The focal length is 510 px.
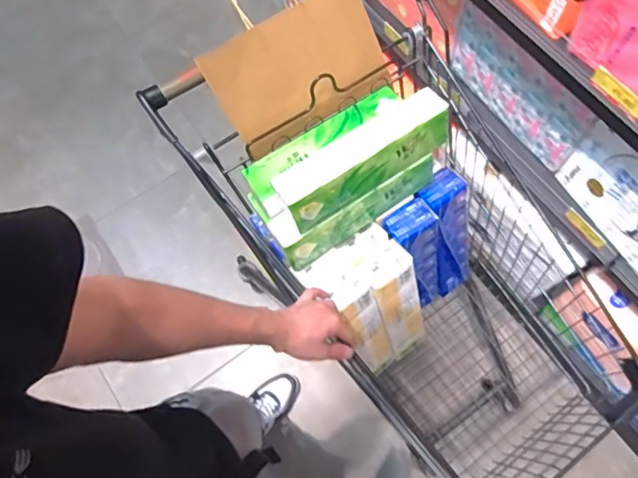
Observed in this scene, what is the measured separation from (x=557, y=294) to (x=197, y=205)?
42.90 inches

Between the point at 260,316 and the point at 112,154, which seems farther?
the point at 112,154

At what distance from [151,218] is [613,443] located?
1415mm

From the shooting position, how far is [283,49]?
28.61 inches

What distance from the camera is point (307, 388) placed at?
4.632ft

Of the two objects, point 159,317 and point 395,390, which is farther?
point 395,390

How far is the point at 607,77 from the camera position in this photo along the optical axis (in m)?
0.723

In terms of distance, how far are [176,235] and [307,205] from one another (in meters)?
1.010

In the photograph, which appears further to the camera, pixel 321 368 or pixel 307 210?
pixel 321 368

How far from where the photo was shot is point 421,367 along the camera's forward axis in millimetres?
1002

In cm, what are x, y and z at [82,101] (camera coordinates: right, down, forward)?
(-84.4, -49.5, 188.0)

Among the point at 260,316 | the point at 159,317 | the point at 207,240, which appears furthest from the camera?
the point at 207,240

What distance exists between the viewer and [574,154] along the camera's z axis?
96.3 cm

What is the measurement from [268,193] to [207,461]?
1.313 feet

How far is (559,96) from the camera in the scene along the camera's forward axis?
0.912 m

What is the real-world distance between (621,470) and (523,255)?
69.0 centimetres

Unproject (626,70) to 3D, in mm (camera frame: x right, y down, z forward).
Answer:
(451, -247, 701)

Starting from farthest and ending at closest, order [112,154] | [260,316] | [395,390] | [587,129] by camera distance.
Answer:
[112,154], [395,390], [587,129], [260,316]

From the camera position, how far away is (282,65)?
29.12 inches

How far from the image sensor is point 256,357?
4.749ft

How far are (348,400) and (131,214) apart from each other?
85.8 cm

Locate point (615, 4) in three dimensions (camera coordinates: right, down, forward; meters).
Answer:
(0.407, -0.323, 0.654)

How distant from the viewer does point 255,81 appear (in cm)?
74.6
